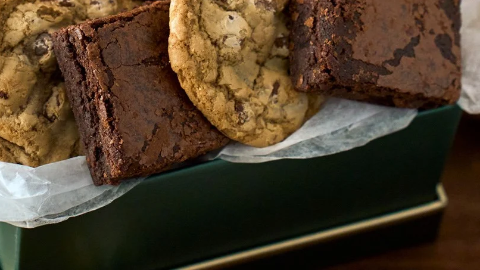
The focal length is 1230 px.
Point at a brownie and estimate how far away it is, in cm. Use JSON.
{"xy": [130, 95], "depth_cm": 45.2}
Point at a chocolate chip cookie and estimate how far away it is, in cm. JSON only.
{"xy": [238, 35], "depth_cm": 46.7}
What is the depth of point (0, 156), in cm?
45.6
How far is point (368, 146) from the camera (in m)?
0.485
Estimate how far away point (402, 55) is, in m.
0.470
